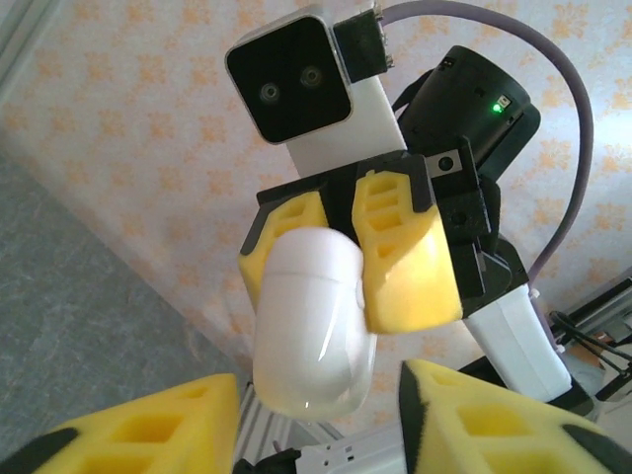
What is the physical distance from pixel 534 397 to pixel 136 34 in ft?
2.466

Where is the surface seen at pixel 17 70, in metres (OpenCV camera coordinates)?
(-0.515, -0.293, 0.674)

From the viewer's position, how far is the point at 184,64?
645 mm

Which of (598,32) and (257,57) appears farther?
(598,32)

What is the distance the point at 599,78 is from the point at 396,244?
664mm

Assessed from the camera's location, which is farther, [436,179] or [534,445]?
[436,179]

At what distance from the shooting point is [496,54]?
1.901 feet

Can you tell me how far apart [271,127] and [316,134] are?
2.2cm

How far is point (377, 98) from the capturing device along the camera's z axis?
0.163 metres

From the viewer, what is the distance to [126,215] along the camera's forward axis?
739 mm

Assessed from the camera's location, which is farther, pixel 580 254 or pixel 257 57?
pixel 580 254

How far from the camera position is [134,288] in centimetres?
67.8

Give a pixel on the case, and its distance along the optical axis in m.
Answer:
[311, 326], 0.083 m

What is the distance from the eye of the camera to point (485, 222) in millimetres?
158

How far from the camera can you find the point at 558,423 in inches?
2.49

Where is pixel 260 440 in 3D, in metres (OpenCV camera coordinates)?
(-0.086, 0.341, 0.649)

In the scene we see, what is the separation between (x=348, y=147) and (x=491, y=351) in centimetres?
24.9

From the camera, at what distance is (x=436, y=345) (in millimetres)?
734
